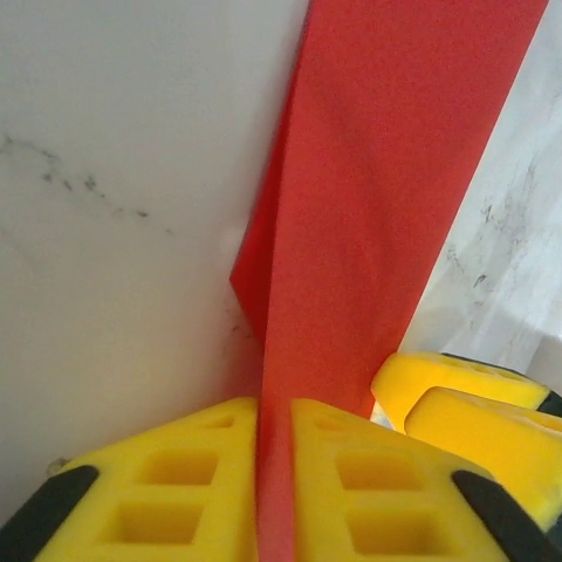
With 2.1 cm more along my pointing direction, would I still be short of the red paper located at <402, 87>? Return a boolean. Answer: True
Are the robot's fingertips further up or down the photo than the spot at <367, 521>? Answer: The robot's fingertips are further up in the photo.
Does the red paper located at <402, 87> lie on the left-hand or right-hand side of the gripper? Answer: Confirmed: right.
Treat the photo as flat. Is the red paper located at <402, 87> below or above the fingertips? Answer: In the photo, the red paper located at <402, 87> is above the fingertips.
